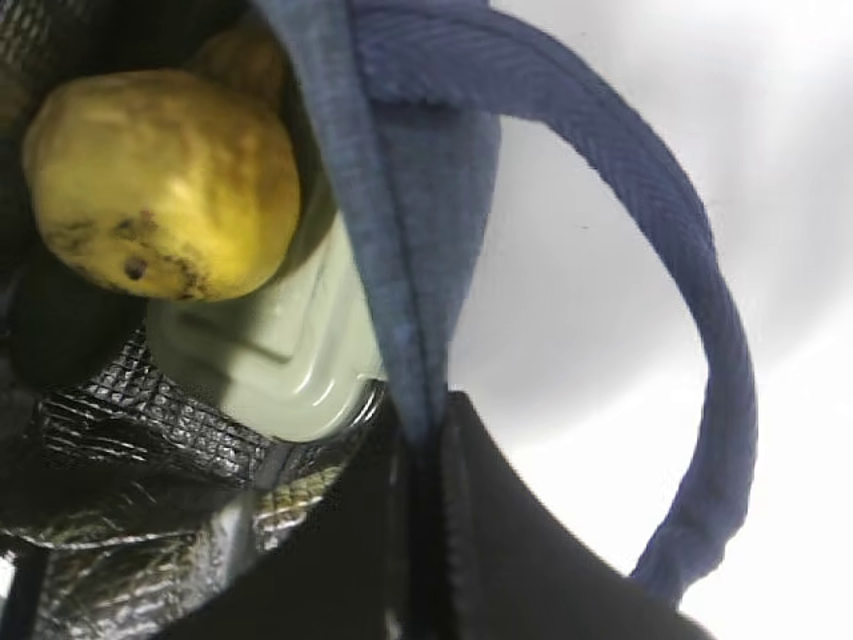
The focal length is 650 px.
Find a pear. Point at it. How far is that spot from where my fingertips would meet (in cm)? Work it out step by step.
Where the fingertips would meet: at (423, 432), depth ≈ 12.1 cm
Pear: at (161, 180), depth ≈ 17.2 cm
Ahead = object depth − fingertip depth = 17.2 − 12.1 = 5.1 cm
Right of the fingertips ≈ -6.9 cm
Down from the fingertips ≈ -5.6 cm
Straight-line distance = √(ahead² + right² + down²) = √(5.1² + (-6.9)² + (-5.6)²) = 10.2 cm
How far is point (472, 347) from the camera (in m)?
0.264
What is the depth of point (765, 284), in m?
0.225
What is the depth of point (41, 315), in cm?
21.8
